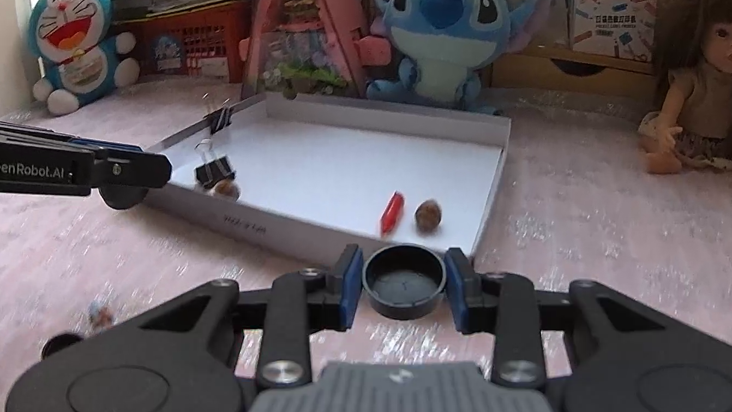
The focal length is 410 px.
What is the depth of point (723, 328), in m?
0.181
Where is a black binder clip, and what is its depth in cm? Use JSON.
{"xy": [214, 171], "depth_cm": 33.7}
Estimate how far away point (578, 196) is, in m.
0.333
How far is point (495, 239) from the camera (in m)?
0.282
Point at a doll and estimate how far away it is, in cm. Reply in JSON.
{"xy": [719, 78], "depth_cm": 35.7}
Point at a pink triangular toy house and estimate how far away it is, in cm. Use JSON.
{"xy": [304, 23], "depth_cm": 49.0}
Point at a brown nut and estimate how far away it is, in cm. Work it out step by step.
Position in the image: (428, 215)
Opposite edges: (428, 199), (428, 235)
Span in pixels = 235 - 199 = 36 px
Actual span ≈ 2.6 cm
Distance = focal length * actual span / span in pixels = 410 * 2.6 / 36 = 29.6 cm
